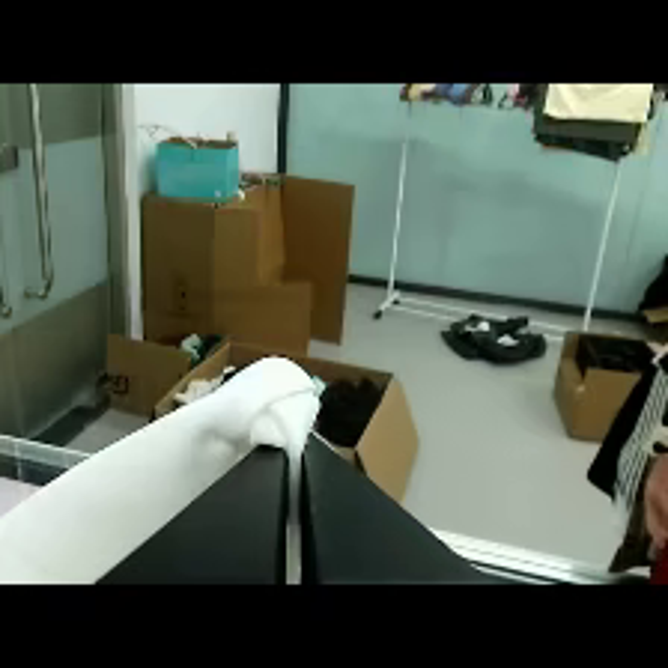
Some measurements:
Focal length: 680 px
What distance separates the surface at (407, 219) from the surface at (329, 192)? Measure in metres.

0.7

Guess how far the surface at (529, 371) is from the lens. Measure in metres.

3.2

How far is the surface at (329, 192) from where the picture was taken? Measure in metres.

3.0

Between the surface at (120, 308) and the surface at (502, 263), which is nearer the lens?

surface at (120, 308)

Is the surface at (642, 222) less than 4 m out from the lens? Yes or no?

Yes.

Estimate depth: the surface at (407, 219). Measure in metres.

3.5

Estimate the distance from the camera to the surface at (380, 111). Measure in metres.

3.3

